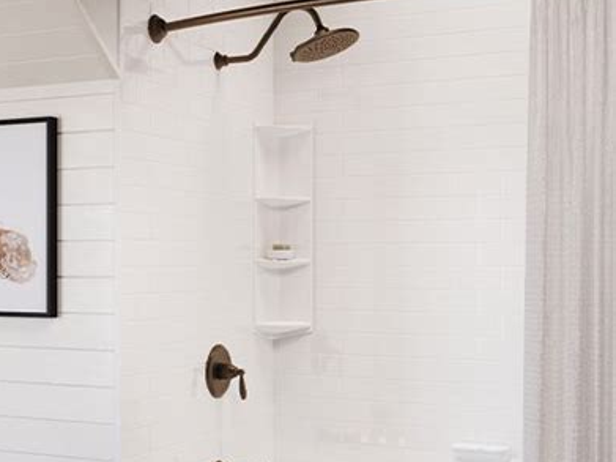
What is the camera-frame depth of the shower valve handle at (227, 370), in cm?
397.1
